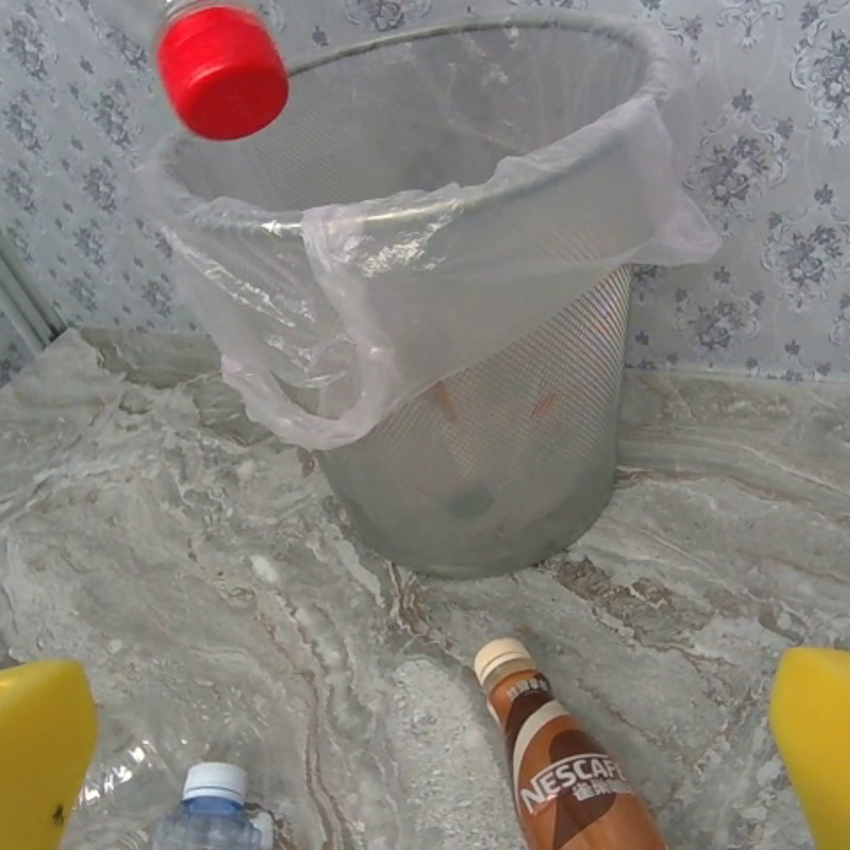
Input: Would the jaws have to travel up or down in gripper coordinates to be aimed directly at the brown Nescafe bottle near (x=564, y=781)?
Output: down
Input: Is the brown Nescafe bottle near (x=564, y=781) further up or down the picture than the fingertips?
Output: down
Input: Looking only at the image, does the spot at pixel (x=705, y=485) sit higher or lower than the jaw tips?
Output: higher
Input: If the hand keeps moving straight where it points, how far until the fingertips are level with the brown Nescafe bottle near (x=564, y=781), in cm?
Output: 14.3 centimetres
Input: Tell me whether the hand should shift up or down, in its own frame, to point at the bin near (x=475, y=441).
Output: down
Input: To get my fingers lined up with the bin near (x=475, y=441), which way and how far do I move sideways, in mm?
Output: right: 28 millimetres
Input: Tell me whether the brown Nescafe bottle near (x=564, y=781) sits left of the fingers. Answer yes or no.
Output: no
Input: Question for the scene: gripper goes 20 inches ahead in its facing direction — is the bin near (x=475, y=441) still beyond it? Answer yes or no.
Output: no
